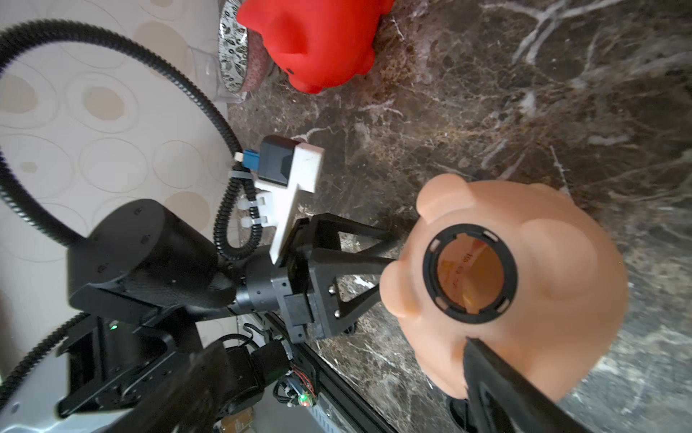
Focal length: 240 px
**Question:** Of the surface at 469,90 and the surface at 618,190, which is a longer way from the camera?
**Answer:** Of the surface at 469,90 and the surface at 618,190, the one farther from the camera is the surface at 469,90.

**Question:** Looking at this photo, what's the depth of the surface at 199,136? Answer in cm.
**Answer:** Seen from the camera, the surface at 199,136 lies at a depth of 59.6 cm.

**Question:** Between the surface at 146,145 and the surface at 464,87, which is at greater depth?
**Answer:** Of the surface at 146,145 and the surface at 464,87, the one farther from the camera is the surface at 146,145.

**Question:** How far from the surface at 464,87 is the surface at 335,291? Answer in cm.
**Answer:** A straight line from the surface at 335,291 to the surface at 464,87 would be 18.0 cm long.

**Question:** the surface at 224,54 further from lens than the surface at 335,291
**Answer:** Yes.

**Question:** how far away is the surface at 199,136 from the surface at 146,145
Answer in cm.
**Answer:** The actual distance between the surface at 146,145 and the surface at 199,136 is close to 11.0 cm.

